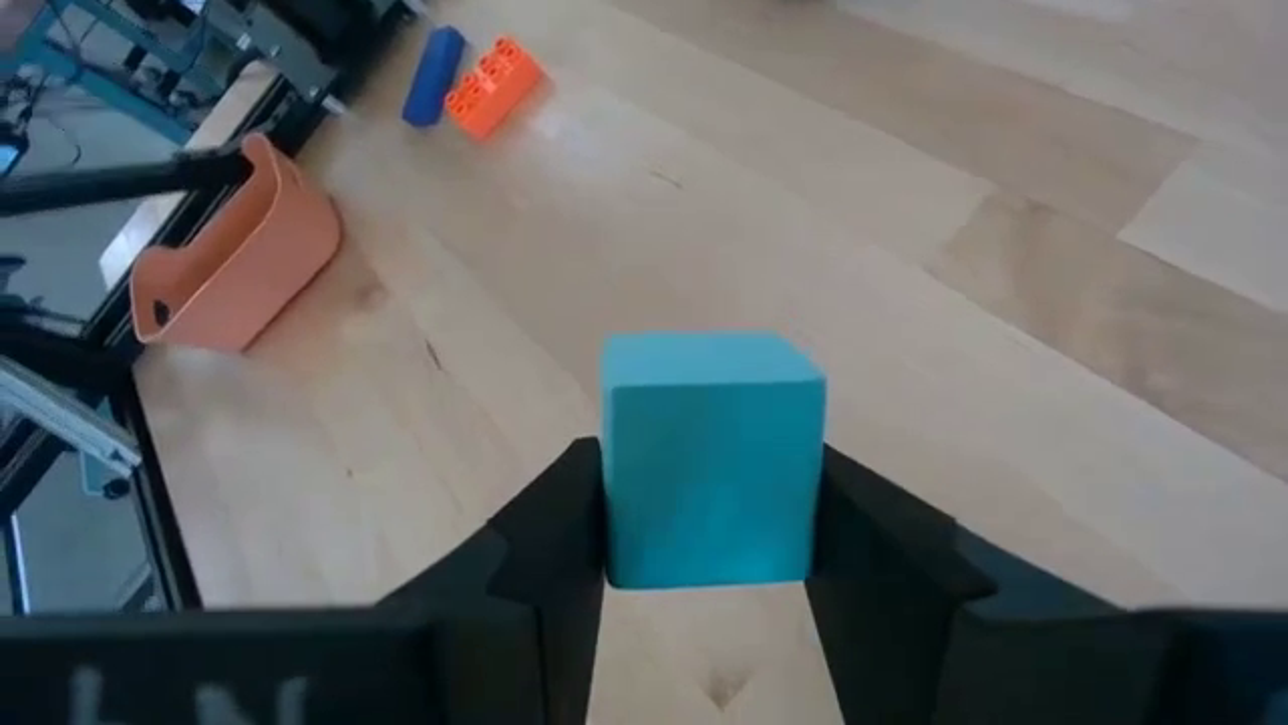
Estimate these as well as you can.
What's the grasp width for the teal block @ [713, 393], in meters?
0.029
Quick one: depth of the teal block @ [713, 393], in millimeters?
84
